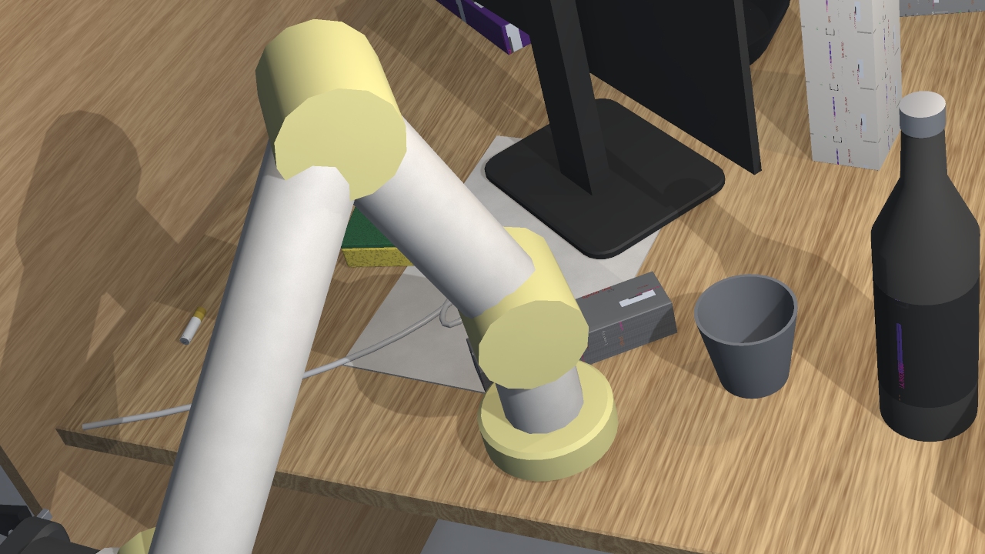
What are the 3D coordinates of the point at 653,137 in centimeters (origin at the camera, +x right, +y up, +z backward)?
(16.7, 14.5, -147.7)

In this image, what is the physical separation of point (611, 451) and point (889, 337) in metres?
0.251

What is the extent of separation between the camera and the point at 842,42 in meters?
1.301

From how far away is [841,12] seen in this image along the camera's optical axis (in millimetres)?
1280

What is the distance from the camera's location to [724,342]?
3.768 feet

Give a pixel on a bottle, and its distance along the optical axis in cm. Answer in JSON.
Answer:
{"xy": [926, 286], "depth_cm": 101.8}

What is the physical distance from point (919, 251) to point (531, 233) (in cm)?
30.1

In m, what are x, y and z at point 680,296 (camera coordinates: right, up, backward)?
(0.173, -0.018, -1.310)

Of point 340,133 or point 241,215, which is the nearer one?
point 340,133

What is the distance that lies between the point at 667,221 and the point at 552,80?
0.176 metres

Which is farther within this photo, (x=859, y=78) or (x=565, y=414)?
(x=859, y=78)

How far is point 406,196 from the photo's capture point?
99.0cm

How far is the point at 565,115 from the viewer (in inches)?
54.43

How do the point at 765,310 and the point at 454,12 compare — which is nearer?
the point at 765,310

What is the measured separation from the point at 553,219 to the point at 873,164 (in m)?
0.314

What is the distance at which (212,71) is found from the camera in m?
1.656

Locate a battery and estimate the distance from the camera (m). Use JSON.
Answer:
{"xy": [192, 325], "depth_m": 1.414}

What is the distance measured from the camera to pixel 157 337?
1.428 meters

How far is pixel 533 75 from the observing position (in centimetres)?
163.3
